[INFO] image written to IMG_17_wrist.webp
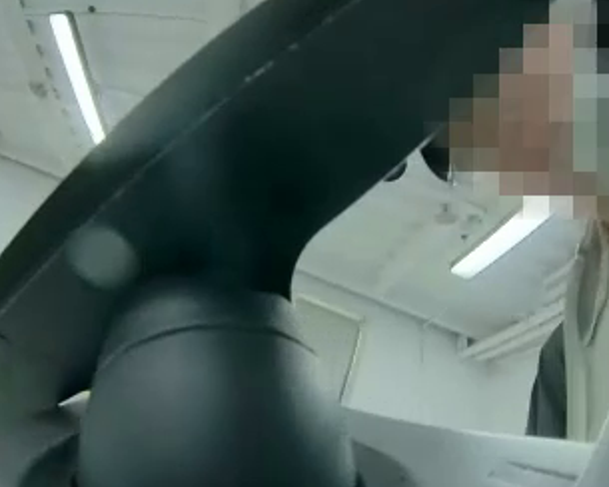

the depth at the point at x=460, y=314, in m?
In this image, the depth of the point at x=460, y=314 is roughly 3.28 m.
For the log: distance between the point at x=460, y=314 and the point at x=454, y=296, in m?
The actual distance between the point at x=460, y=314 and the point at x=454, y=296 is close to 0.35 m.
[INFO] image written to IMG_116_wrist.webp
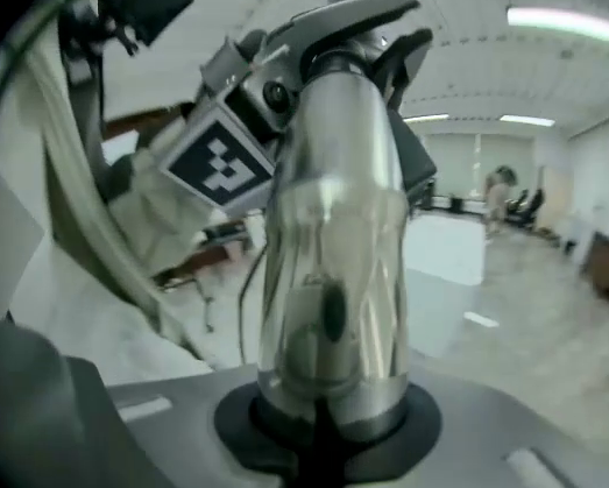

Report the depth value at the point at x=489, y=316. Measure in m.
The camera is separated from the point at x=489, y=316 by 0.86 m.
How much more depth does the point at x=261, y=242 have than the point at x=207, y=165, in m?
Along the depth axis, the point at x=261, y=242 lies beyond the point at x=207, y=165 by 2.87 m.
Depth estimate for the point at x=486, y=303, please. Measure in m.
The distance from the camera to the point at x=486, y=303 is 0.99 m.
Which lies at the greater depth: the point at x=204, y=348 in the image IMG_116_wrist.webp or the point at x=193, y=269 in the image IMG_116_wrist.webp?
Checking the point at x=204, y=348 in the image IMG_116_wrist.webp against the point at x=193, y=269 in the image IMG_116_wrist.webp, the farther from the camera turns out to be the point at x=193, y=269 in the image IMG_116_wrist.webp.
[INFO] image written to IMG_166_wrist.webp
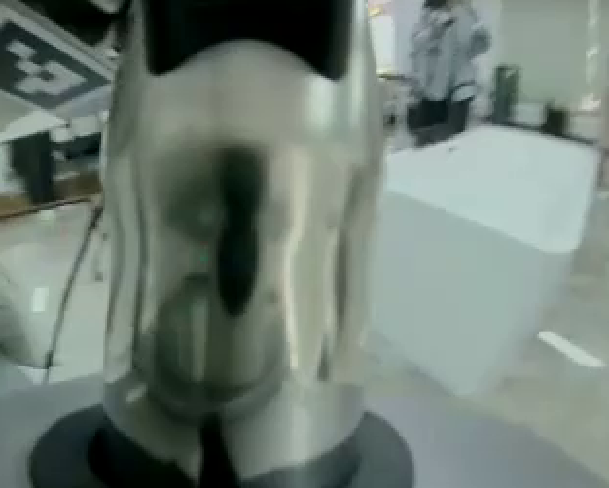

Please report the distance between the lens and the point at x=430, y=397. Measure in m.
The range from the camera to the point at x=430, y=397 is 0.91 m.
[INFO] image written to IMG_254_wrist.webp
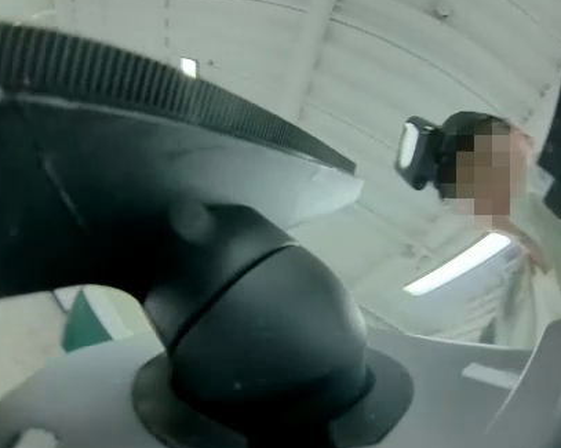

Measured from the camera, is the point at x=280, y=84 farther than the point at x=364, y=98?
yes
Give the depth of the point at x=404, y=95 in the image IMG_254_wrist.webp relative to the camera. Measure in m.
The scene depth at the point at x=404, y=95 in the image IMG_254_wrist.webp is 1.30 m.
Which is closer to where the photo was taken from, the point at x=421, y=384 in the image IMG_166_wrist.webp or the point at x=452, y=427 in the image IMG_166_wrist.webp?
Weighing the point at x=421, y=384 in the image IMG_166_wrist.webp against the point at x=452, y=427 in the image IMG_166_wrist.webp for camera distance, the nearer is the point at x=452, y=427 in the image IMG_166_wrist.webp.
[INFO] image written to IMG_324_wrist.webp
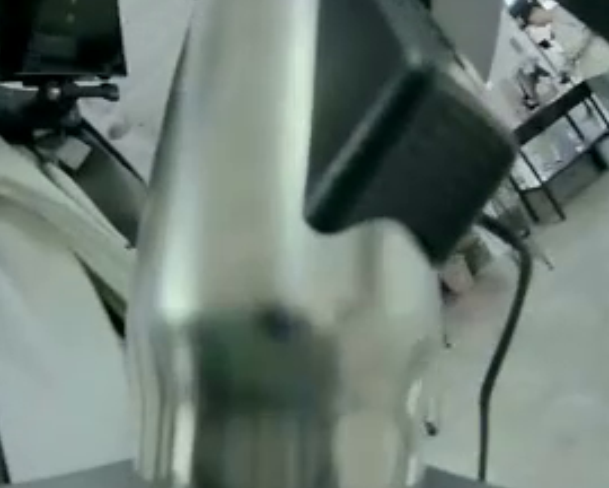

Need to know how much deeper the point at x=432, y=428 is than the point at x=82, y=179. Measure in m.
Depth-wise, the point at x=432, y=428 exceeds the point at x=82, y=179 by 1.06 m.
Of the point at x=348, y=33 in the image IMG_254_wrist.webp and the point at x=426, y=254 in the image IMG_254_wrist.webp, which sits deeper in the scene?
Of the point at x=348, y=33 in the image IMG_254_wrist.webp and the point at x=426, y=254 in the image IMG_254_wrist.webp, the more distant from the viewpoint is the point at x=426, y=254 in the image IMG_254_wrist.webp.
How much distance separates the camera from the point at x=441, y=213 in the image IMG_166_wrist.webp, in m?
The camera sees the point at x=441, y=213 in the image IMG_166_wrist.webp at a depth of 0.77 m.
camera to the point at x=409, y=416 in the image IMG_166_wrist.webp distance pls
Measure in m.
The distance from the camera to the point at x=409, y=416 in the image IMG_166_wrist.webp is 0.86 m.
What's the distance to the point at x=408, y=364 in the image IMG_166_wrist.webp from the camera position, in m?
The depth of the point at x=408, y=364 in the image IMG_166_wrist.webp is 1.02 m.
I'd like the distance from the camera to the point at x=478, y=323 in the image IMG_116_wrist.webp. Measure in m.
Seen from the camera, the point at x=478, y=323 in the image IMG_116_wrist.webp lies at a depth of 0.85 m.
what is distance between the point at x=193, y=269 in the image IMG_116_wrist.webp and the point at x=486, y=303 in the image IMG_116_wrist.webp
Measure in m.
A string stretched from the point at x=193, y=269 in the image IMG_116_wrist.webp to the point at x=486, y=303 in the image IMG_116_wrist.webp would measure 3.54 m.
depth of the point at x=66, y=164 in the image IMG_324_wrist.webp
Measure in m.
Relative to the camera, the point at x=66, y=164 in the image IMG_324_wrist.webp sits at a depth of 0.28 m.
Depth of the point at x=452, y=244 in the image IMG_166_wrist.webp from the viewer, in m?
The point at x=452, y=244 in the image IMG_166_wrist.webp appears at a camera distance of 0.78 m.
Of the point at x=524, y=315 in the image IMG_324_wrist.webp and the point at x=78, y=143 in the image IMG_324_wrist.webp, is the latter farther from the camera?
no
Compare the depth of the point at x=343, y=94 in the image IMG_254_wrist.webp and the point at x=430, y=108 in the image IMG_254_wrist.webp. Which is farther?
Looking at the point at x=343, y=94 in the image IMG_254_wrist.webp and the point at x=430, y=108 in the image IMG_254_wrist.webp, the one further back is the point at x=343, y=94 in the image IMG_254_wrist.webp.
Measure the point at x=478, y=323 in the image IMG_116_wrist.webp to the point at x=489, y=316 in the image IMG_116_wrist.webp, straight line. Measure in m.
The segment joining the point at x=478, y=323 in the image IMG_116_wrist.webp and the point at x=489, y=316 in the image IMG_116_wrist.webp has a length of 0.17 m.
